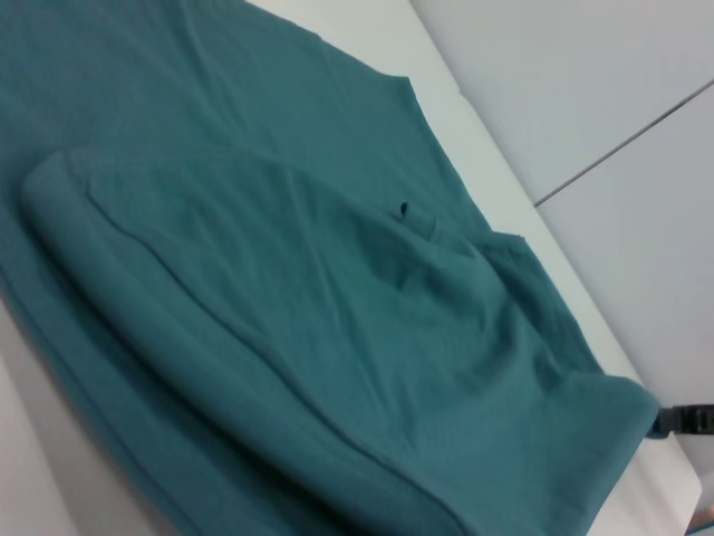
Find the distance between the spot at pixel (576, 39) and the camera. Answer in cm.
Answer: 90.9
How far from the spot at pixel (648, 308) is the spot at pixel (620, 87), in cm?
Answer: 28.5
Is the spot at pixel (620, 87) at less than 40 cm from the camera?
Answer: No.
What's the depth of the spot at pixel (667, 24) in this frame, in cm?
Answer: 85.1
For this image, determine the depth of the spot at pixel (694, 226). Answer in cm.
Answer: 83.6
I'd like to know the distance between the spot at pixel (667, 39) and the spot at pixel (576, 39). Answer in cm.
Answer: 11.2
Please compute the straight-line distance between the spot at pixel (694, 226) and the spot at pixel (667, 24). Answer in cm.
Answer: 25.4
